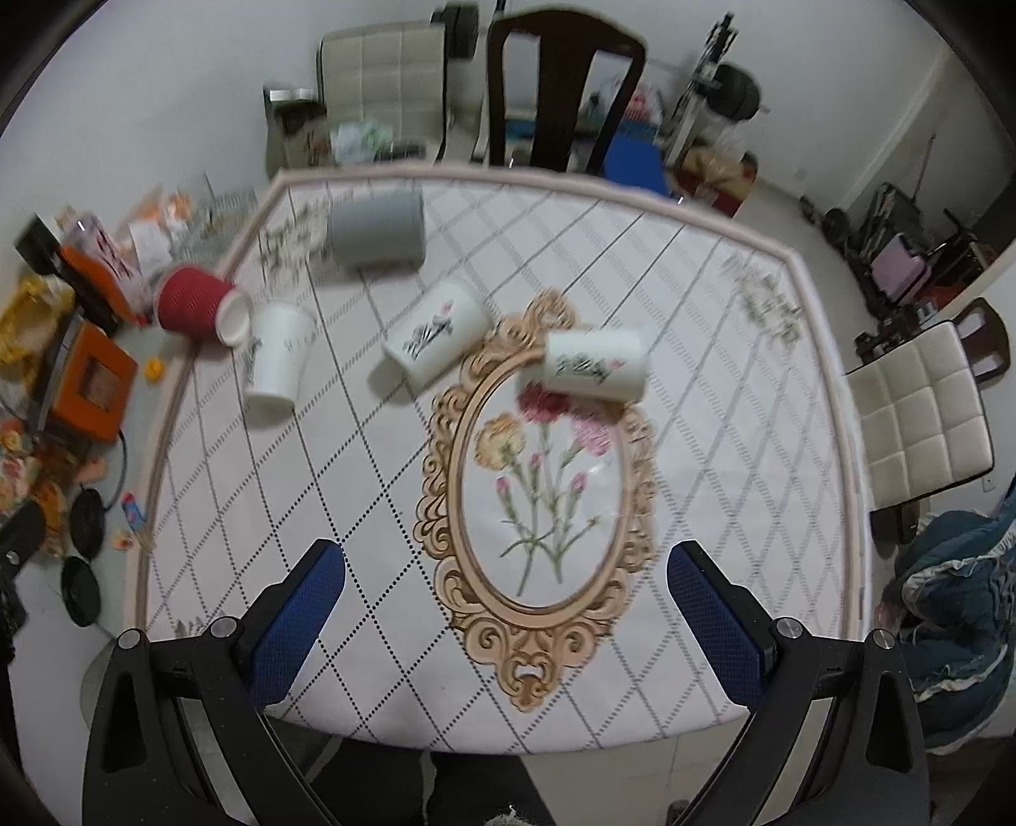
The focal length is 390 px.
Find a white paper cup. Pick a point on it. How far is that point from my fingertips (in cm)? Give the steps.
Where the fingertips would meet: pixel (508, 540), depth ≈ 12.9 cm
White paper cup: pixel (583, 363), depth ≈ 32.5 cm
Forward = object depth - fingertip depth = 32.5 - 12.9 = 19.6 cm
Right of the fingertips ≈ 6.6 cm
Down from the fingertips ≈ -9.5 cm
Total distance = sqrt(forward^2 + right^2 + down^2) = sqrt(19.6^2 + 6.6^2 + (-9.5)^2) = 22.8 cm
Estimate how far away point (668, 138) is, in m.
1.541
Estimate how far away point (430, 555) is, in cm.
31.5
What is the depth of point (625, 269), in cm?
44.0
